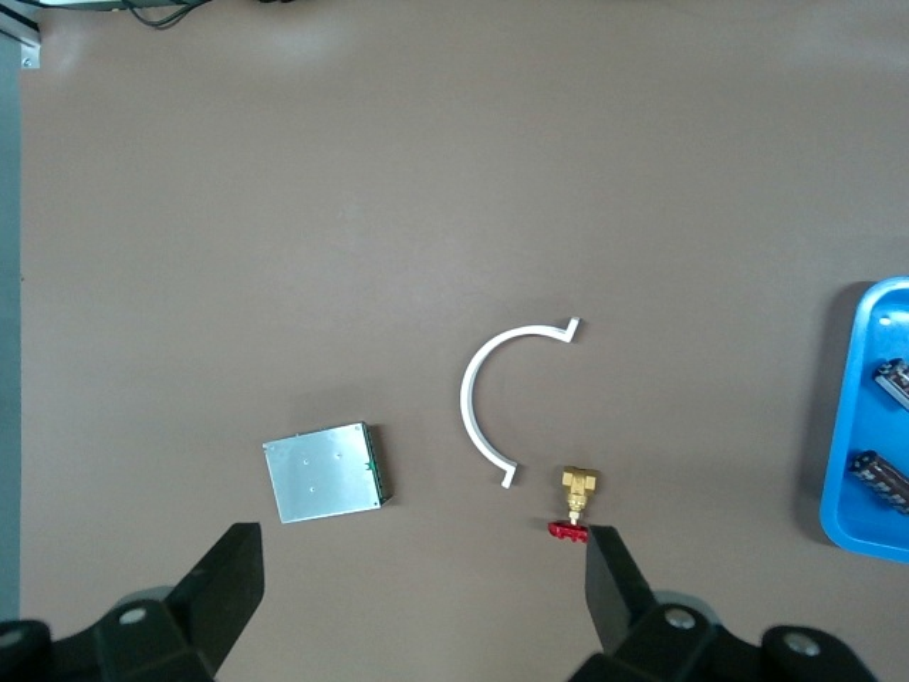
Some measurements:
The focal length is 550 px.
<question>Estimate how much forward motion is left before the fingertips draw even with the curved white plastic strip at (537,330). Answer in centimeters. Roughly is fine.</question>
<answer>~43 cm</answer>
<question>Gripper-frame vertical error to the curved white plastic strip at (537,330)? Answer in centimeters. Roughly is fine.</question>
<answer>4 cm up</answer>
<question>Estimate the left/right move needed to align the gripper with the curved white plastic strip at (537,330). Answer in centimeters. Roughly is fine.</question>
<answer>9 cm to the right</answer>
